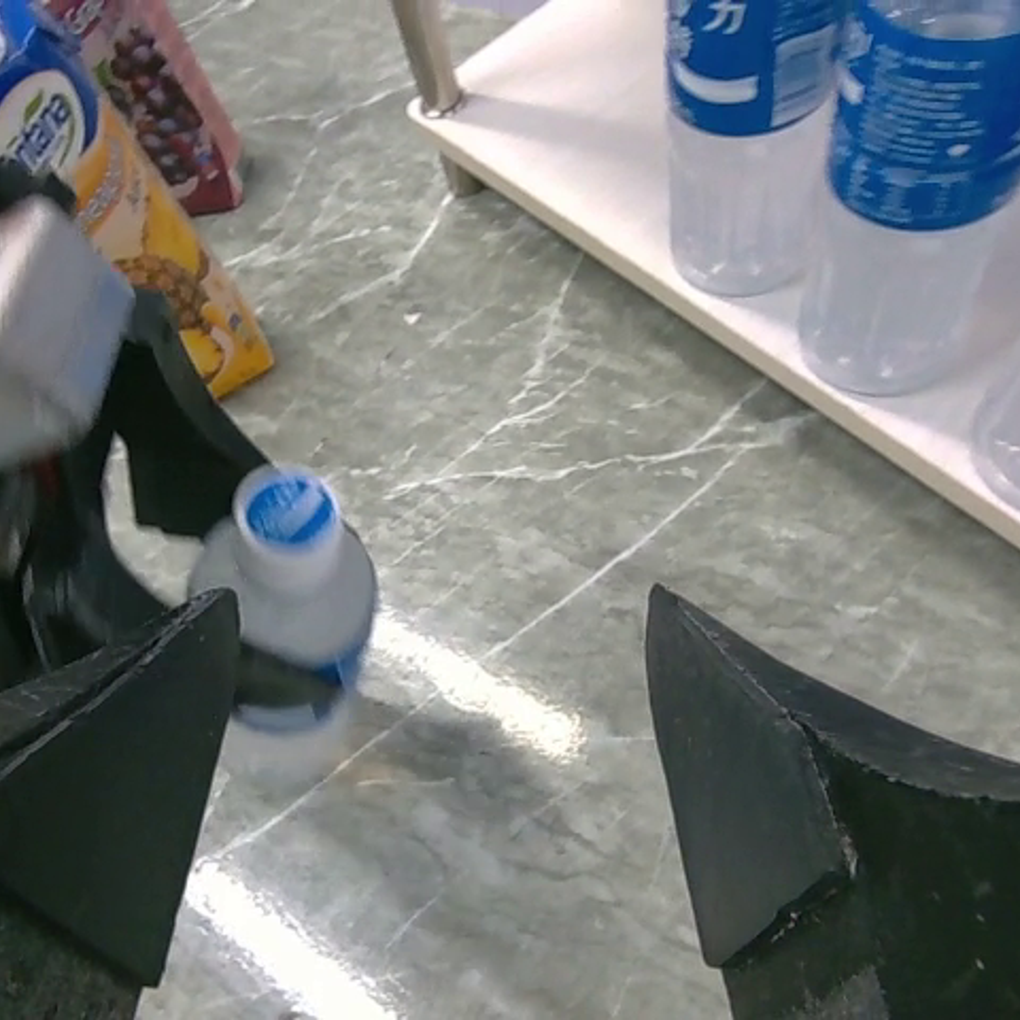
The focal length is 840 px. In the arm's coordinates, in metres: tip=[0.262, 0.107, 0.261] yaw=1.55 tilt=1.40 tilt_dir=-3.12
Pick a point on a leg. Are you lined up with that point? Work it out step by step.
Leg: at (423, 41)
Spot straight below the gripper: (593, 829)
Offset right in the picture ≈ -0.056 m
Offset up in the picture ≈ 0.405 m
Picture right, in the arm's axes = (cos(yaw), sin(yaw)) = (cos(1.55), sin(1.55)) = (0.021, 1.000)
Picture up, in the arm's axes = (-sin(yaw), cos(yaw)) = (-1.000, 0.021)
Move = offset right × picture right + offset up × picture up = -0.056 × (0.021, 1.000) + 0.405 × (-1.000, 0.021) = (-0.406, -0.047) m
New position = tip + move = (0.262, 0.107) + (-0.406, -0.047) = (-0.144, 0.060) m
Distance to move = √((-0.406)² + (-0.047)²) = 0.409 m
Lined up (within 0.02 m)? 0.409 ≥ 0.02, so no
